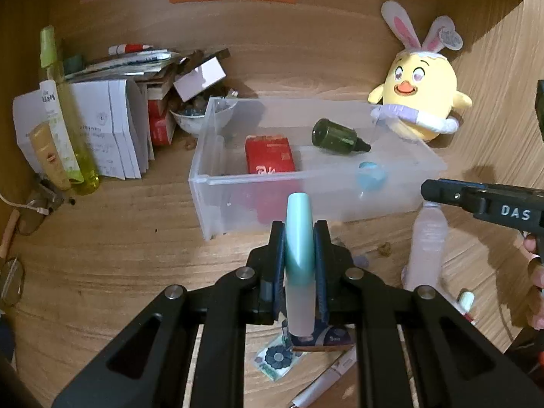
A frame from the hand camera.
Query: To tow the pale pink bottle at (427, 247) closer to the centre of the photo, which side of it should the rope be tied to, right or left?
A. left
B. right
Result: A
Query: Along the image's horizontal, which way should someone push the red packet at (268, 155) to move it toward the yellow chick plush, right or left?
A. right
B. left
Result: A
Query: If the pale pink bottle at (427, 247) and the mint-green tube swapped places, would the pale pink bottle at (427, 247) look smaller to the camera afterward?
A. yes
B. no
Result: B
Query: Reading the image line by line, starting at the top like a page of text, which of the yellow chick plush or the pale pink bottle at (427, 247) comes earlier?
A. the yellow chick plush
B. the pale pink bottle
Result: A
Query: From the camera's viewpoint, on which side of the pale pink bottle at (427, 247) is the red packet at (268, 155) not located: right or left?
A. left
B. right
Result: B
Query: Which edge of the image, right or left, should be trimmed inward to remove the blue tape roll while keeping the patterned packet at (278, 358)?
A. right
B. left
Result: A
